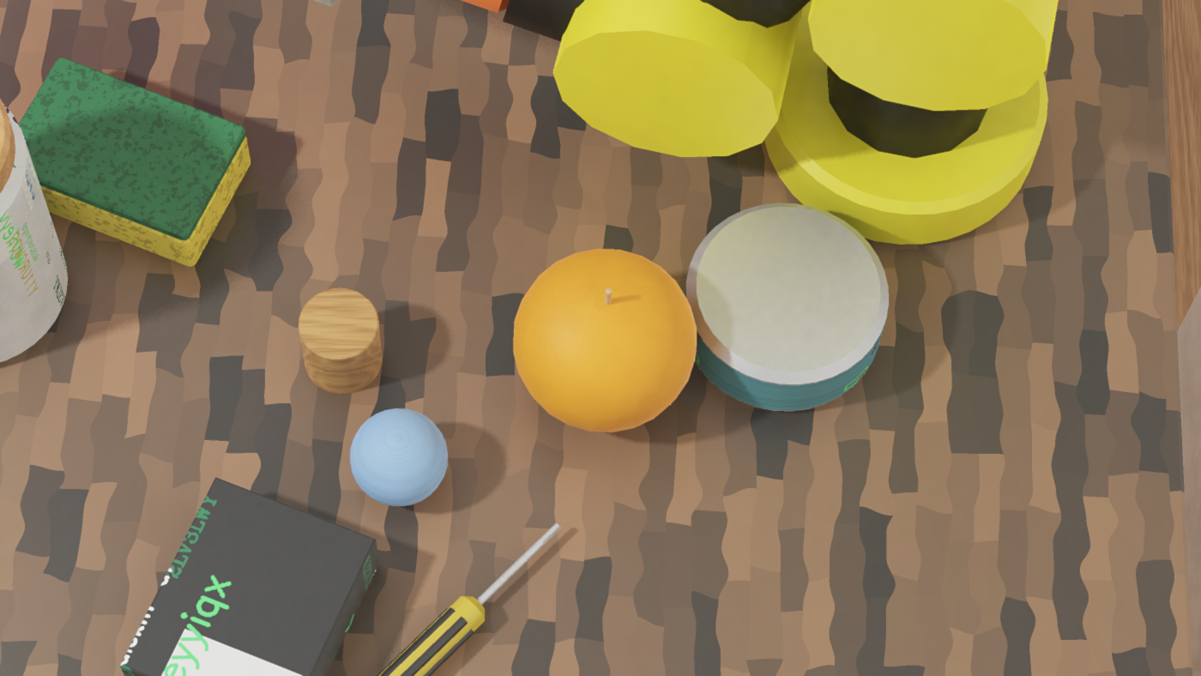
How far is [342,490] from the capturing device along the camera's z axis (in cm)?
107.2

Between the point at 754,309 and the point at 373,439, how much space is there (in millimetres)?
167

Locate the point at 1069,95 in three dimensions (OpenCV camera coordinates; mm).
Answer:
(211, -109, 1166)

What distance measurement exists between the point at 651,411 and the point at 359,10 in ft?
0.826

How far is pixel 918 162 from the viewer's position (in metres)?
1.108

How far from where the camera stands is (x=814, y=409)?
3.591 ft

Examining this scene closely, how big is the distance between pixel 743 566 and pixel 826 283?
0.404 ft

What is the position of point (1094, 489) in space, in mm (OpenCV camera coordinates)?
(206, 63, 1083)

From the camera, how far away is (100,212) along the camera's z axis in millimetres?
1100

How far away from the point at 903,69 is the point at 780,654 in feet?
0.786

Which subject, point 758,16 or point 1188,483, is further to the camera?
point 1188,483

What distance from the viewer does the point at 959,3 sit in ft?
3.195

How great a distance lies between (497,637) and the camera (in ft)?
3.433

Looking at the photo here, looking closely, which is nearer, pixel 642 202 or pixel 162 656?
pixel 162 656

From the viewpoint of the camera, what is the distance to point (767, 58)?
1.035 m

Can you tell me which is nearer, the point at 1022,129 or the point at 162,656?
the point at 162,656

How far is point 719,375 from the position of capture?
108.2cm
